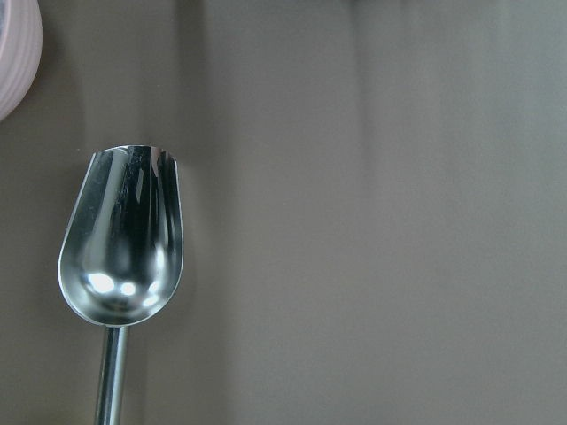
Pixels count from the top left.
- the metal scoop near 120,249 z distance from camera: 32.1 centimeters
- lens-to-point 388,267 distance: 35.7 centimeters
- point 507,390 depth from viewpoint: 36.0 centimeters
- the metal scoop near 120,249 to point 507,390 dist: 35.1 centimeters
- point 401,165 camera distance: 35.2 centimeters
- point 338,46 depth value: 34.8 centimeters
- distance from point 401,165 to point 531,85: 12.8 centimeters
